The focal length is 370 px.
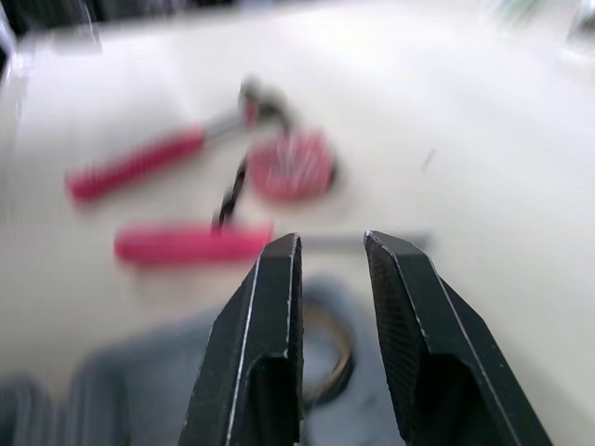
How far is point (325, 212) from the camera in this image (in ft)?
0.709

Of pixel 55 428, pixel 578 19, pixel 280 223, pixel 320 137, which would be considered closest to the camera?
pixel 55 428

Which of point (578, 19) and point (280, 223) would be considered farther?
point (578, 19)

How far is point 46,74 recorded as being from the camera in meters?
0.406

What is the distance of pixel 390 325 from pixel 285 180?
158 mm

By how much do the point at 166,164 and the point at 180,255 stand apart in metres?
0.094

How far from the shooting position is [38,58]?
44.6cm

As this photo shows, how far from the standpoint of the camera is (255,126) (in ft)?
0.946

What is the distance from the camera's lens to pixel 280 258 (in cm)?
7.6

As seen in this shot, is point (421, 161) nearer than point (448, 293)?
No

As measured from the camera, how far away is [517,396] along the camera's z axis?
0.186ft

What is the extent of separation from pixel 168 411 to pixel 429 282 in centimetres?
11.8

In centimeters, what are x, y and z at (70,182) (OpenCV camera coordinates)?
(-15.1, -2.8, 23.9)

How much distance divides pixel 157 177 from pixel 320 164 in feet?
0.371

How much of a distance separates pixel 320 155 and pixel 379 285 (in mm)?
168

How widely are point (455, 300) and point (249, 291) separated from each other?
0.038 m

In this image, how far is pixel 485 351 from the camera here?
0.060 metres

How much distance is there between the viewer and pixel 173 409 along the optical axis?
0.138 meters

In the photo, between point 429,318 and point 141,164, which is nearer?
point 429,318

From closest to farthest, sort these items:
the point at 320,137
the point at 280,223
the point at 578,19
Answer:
the point at 280,223 < the point at 320,137 < the point at 578,19

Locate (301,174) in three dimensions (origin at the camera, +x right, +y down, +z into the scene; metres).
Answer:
(0.003, -0.032, 0.229)

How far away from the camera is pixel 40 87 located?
1.246ft

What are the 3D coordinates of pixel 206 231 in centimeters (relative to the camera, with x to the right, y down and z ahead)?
(-4.9, 0.4, 19.7)
